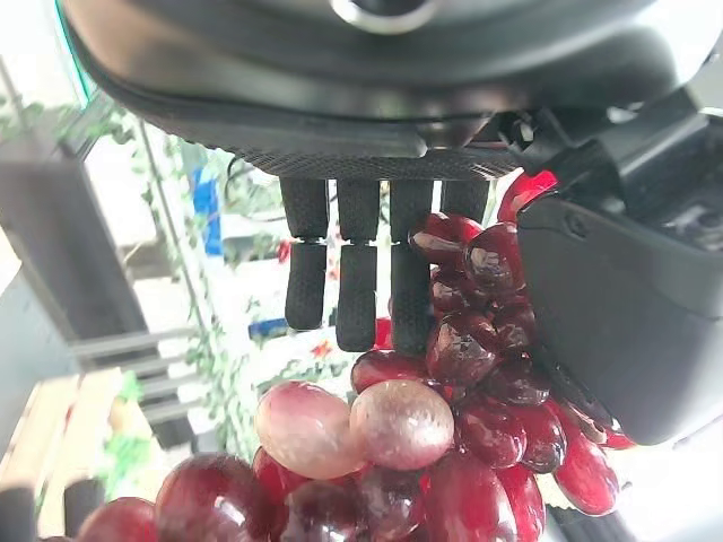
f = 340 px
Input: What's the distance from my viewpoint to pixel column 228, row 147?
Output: 0.061 m
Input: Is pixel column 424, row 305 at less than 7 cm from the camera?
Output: No
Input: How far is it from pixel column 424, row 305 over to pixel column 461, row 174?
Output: 0.046 m
